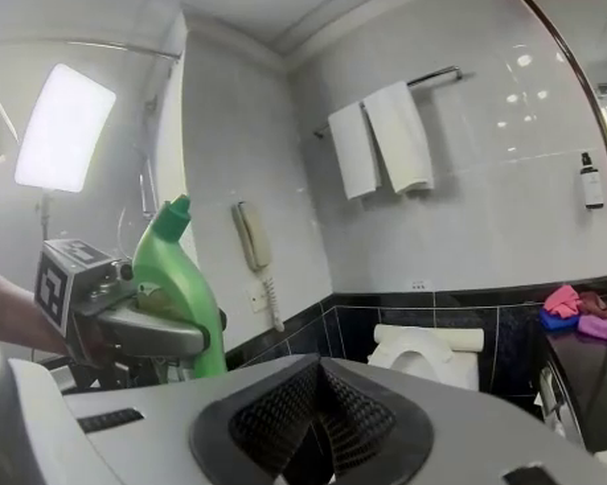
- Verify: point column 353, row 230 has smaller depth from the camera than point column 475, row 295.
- no
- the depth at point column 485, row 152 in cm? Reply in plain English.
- That's 46.2cm.
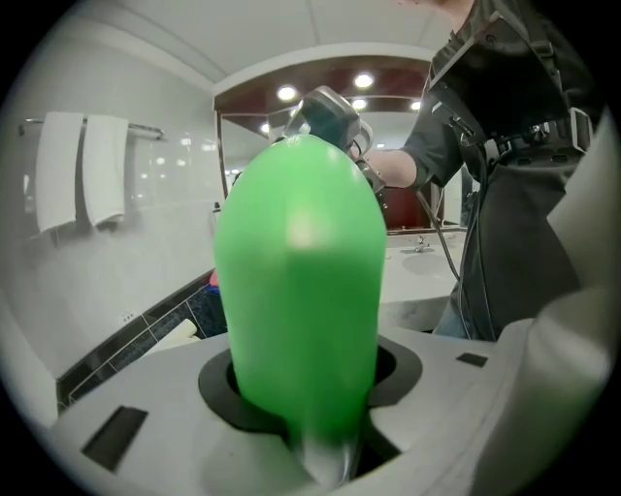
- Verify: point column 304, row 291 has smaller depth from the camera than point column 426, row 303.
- yes
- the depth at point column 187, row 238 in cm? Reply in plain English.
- That's 63.1cm.
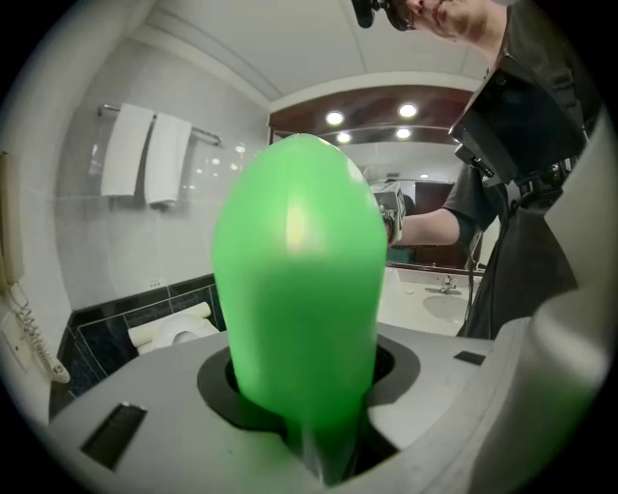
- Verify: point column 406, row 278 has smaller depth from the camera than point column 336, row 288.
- no
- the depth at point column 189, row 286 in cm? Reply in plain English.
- That's 61.7cm.
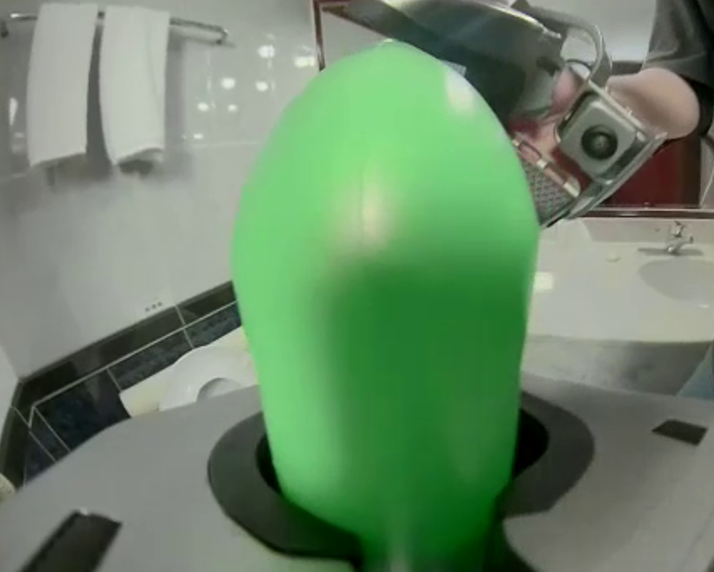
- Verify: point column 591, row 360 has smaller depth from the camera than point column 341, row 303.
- no
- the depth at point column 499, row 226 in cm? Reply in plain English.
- That's 5.0cm.
